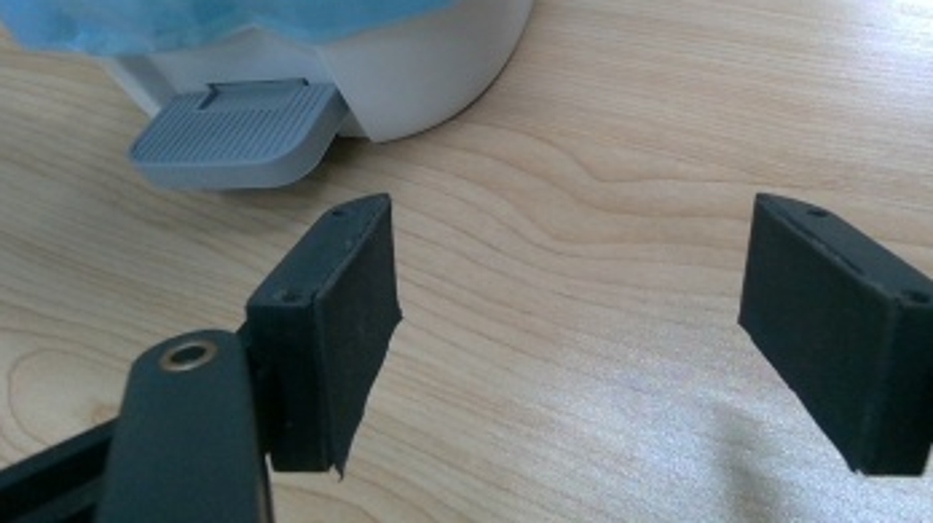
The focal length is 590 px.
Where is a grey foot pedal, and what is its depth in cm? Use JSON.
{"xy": [242, 135], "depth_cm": 18.2}
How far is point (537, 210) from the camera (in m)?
0.180
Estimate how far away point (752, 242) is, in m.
0.103
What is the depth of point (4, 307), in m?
0.199
